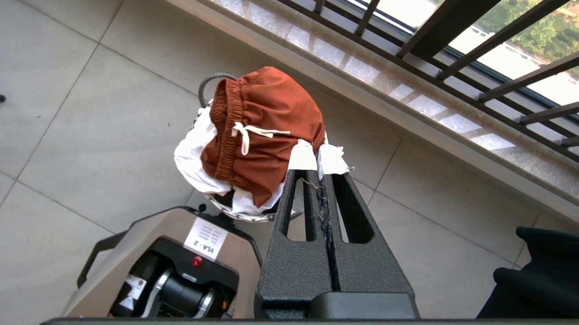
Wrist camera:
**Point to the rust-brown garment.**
x=267, y=117

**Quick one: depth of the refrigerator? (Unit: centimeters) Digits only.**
no refrigerator in view

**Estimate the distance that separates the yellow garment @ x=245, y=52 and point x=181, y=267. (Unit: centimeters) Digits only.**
can't see any yellow garment

